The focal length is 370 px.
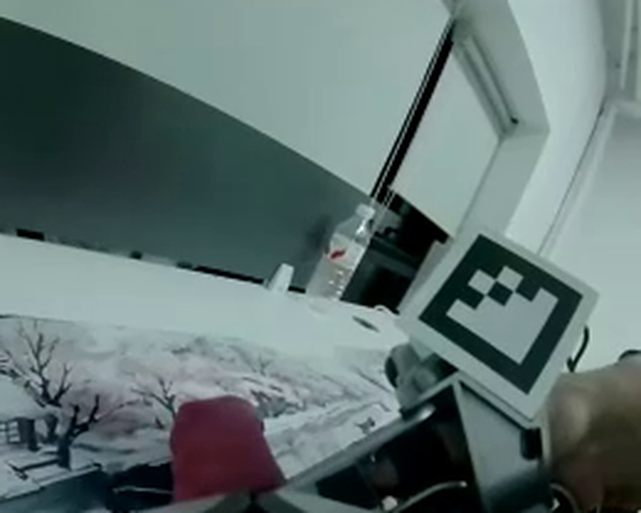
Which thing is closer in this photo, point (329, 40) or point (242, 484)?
point (242, 484)

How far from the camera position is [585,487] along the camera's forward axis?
0.13m

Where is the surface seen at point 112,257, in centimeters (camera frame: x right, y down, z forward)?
(-29.7, -0.5, 48.4)

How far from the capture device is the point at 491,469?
4.53 inches

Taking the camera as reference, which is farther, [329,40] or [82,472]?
[329,40]

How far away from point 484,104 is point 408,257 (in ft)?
2.45

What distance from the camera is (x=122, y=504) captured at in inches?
5.88

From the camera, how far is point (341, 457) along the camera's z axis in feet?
0.45

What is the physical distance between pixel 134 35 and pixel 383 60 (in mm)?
663

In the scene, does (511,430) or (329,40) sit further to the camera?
(329,40)

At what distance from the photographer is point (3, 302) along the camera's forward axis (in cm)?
25.5

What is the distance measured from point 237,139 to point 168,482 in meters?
0.48

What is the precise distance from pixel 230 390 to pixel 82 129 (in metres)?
0.36

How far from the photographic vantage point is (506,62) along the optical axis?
4.461 feet

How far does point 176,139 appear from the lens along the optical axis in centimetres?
48.0

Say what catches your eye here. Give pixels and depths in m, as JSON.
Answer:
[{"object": "cloth", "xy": [218, 445], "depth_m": 0.161}]

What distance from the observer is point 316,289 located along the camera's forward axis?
2.453 ft

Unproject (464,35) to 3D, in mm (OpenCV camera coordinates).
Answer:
(524, -788, 1257)
